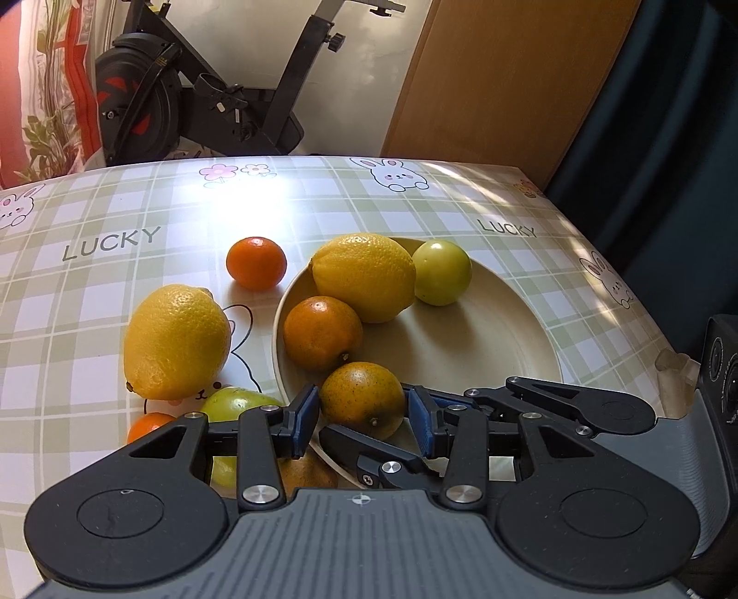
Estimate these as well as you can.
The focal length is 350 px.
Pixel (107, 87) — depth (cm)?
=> The depth is 66.7cm.
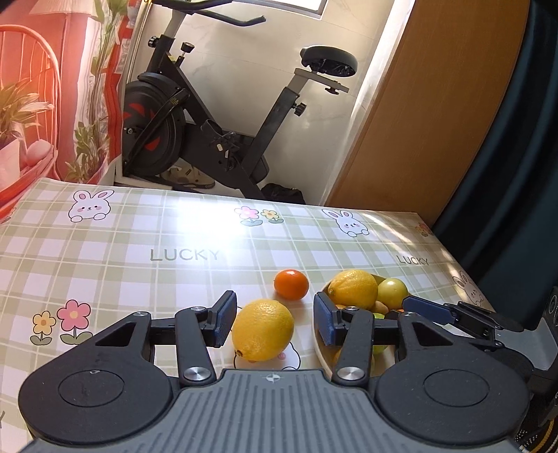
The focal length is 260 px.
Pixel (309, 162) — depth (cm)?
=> The depth is 127.9cm.
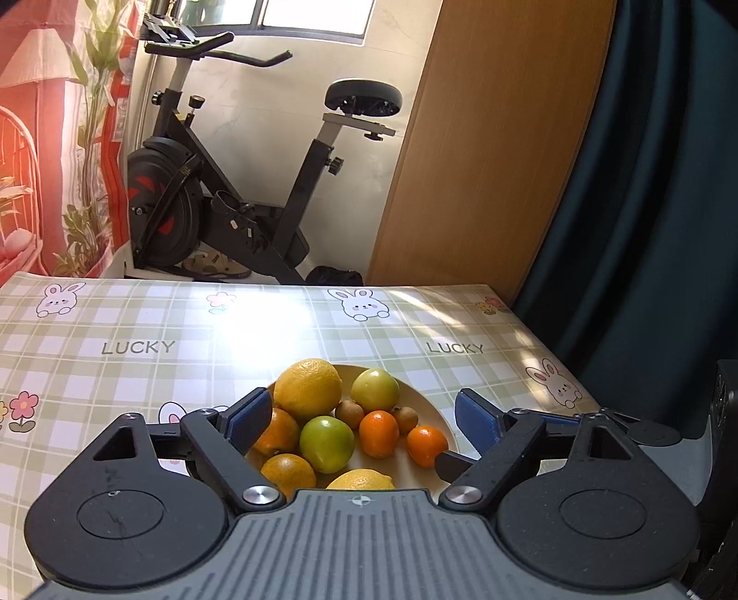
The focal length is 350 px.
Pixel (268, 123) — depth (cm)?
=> The depth is 110.4cm.
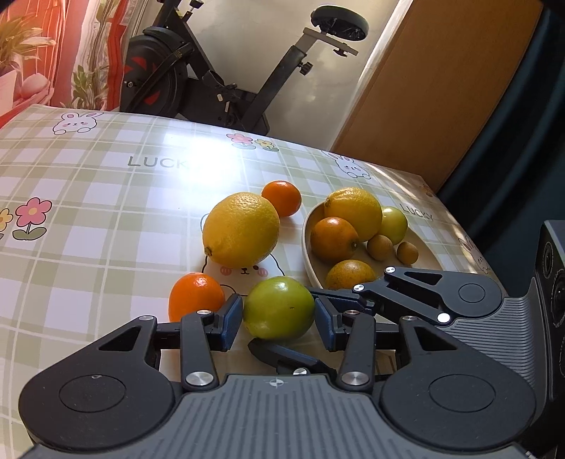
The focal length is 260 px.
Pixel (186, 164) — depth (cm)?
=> The depth is 27.8cm.
